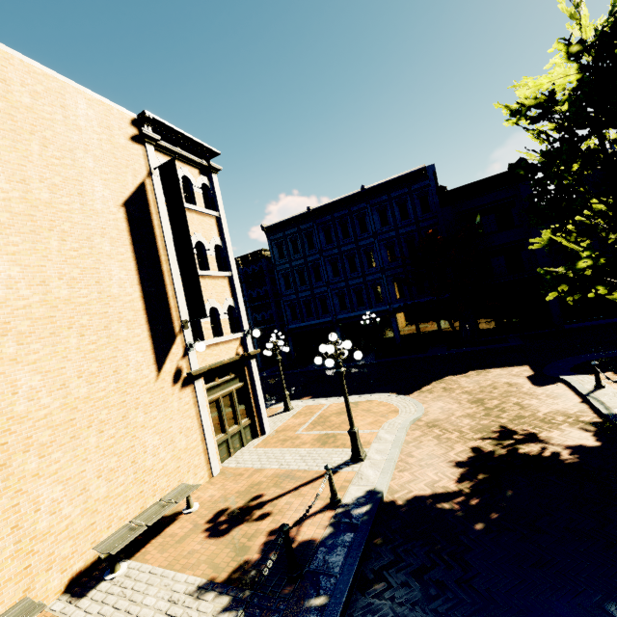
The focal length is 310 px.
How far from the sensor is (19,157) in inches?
271

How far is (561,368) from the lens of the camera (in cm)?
1309

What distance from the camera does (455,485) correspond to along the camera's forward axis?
23.1 feet

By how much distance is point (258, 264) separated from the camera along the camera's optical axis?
3186 centimetres

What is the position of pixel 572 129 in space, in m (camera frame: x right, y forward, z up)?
(6.94, 8.12, 4.71)

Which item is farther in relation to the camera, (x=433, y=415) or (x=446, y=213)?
(x=446, y=213)

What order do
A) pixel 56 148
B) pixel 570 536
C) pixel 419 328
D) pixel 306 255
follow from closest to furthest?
pixel 570 536 → pixel 56 148 → pixel 419 328 → pixel 306 255

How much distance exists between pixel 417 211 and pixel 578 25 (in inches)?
653

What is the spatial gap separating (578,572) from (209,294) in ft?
36.6

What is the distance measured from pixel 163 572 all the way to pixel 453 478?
21.4ft

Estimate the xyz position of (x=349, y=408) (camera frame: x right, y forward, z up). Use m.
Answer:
(1.18, 8.90, -2.88)

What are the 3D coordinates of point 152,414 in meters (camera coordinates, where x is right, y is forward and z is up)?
(-4.27, 8.45, -2.89)

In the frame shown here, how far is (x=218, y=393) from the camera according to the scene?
36.2 feet

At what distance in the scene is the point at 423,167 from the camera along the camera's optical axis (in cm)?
2295

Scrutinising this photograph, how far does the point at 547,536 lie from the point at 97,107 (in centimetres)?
1436

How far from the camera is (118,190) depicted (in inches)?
349

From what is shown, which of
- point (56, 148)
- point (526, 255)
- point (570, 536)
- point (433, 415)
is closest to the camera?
point (570, 536)

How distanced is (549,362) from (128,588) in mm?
17282

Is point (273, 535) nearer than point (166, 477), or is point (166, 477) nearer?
point (273, 535)

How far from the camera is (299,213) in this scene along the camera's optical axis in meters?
27.9

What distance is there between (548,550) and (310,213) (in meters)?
25.8

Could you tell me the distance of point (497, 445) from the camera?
8305 millimetres

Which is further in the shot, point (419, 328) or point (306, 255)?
point (306, 255)
